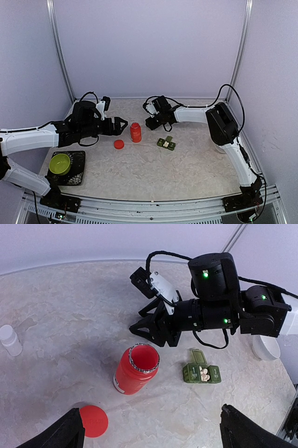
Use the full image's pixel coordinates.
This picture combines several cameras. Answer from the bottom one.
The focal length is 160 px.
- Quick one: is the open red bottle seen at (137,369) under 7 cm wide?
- yes
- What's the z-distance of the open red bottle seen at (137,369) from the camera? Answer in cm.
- roughly 19.7 cm
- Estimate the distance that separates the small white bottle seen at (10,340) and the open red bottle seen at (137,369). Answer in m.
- roughly 0.213 m
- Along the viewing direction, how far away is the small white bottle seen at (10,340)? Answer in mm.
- roughly 200 mm
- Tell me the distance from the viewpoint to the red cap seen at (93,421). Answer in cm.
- roughly 21.4 cm
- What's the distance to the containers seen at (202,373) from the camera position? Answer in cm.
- roughly 33.3 cm
